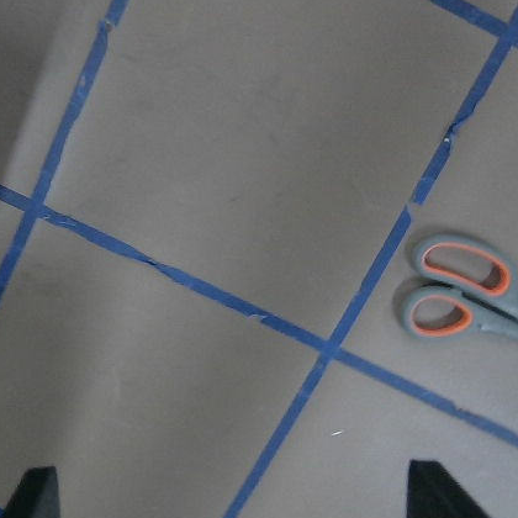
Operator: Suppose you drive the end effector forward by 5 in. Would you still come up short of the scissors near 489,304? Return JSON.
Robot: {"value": true}
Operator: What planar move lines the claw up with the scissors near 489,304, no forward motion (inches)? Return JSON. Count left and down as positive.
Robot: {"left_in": -8, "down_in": 0}
